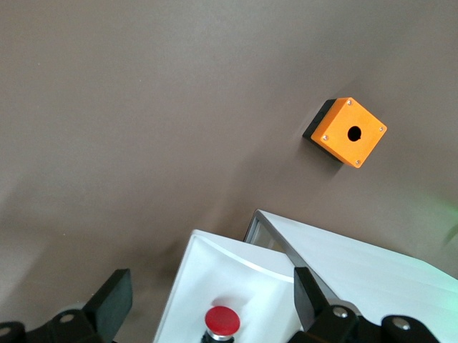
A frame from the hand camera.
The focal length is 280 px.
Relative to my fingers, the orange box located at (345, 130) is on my right.
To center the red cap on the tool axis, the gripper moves 4 mm to the right and 113 mm down.
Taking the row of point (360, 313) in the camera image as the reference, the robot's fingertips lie above it.
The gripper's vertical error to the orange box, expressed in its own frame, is 92 mm up.
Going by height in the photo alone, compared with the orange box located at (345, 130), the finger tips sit lower.
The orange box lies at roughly 385 mm from the camera.
